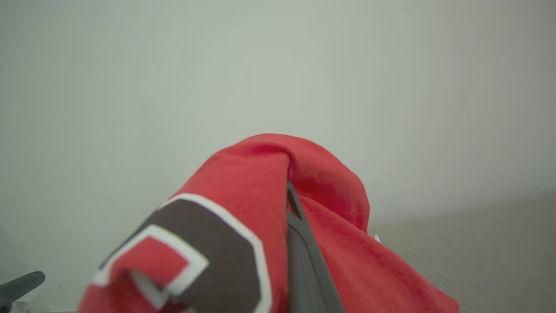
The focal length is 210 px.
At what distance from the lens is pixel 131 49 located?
1.817ft

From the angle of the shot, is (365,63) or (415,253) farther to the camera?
(365,63)

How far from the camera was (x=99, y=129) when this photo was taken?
0.620 meters

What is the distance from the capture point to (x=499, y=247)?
32.9 centimetres

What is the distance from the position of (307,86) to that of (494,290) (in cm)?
52.7

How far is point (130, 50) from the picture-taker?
1.820 feet

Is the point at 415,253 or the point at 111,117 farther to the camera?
the point at 111,117

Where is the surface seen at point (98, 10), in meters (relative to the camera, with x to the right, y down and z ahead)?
(-0.465, -0.431, 0.531)

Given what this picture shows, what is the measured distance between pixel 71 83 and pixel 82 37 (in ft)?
0.444

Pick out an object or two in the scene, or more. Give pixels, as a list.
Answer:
- clothing [243,196]

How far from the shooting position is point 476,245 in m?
0.348

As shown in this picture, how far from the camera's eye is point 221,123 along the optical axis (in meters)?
0.589

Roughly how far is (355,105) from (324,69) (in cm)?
12.3

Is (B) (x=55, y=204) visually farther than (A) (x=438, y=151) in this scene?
Yes

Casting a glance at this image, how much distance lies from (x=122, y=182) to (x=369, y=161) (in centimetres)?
74.9

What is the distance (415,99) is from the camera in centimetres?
53.0

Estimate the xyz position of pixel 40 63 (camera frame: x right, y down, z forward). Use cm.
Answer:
(-68.3, -32.2, 57.7)

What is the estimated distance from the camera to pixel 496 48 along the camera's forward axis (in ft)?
1.573
